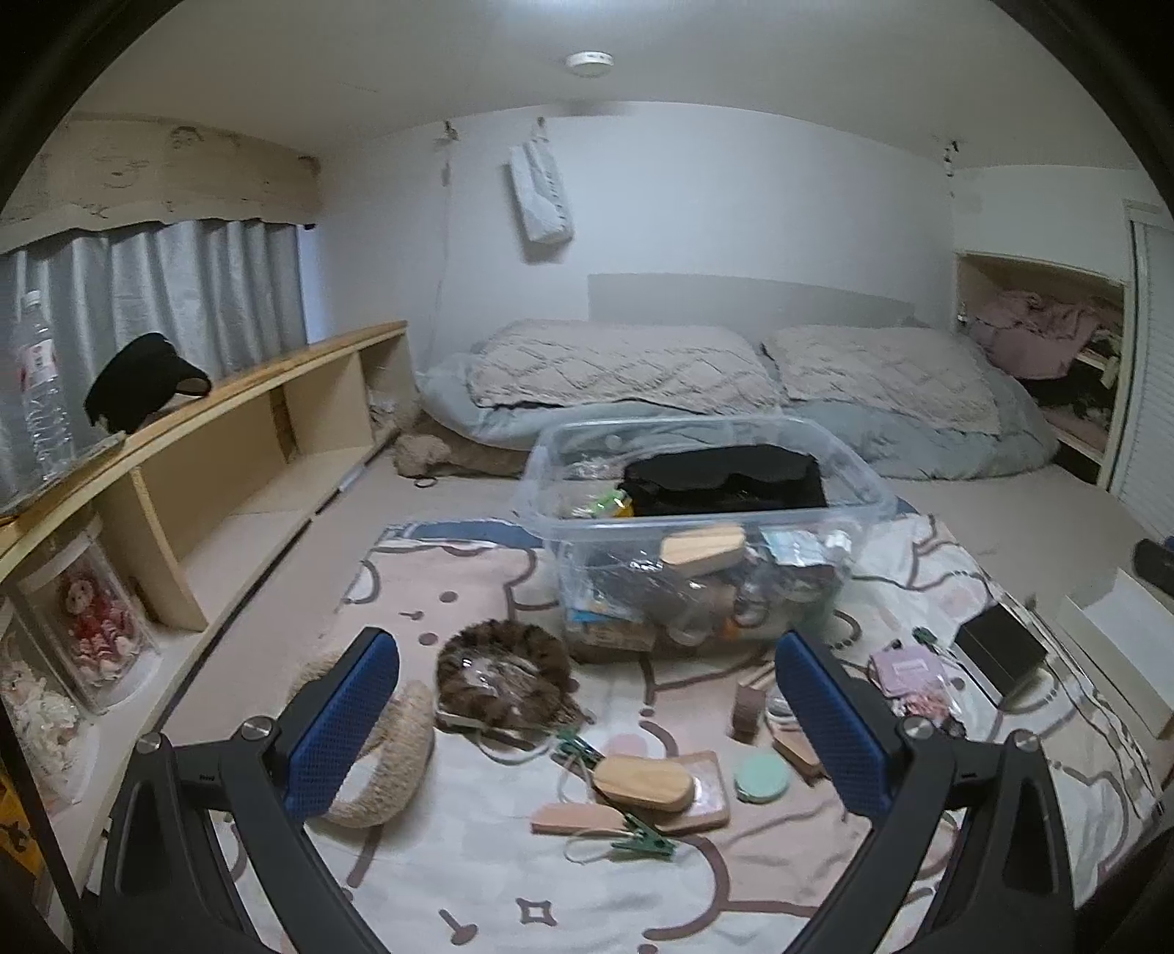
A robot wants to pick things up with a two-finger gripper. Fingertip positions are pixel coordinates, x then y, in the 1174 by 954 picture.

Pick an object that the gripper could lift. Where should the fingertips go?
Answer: [[721, 711], [767, 724]]

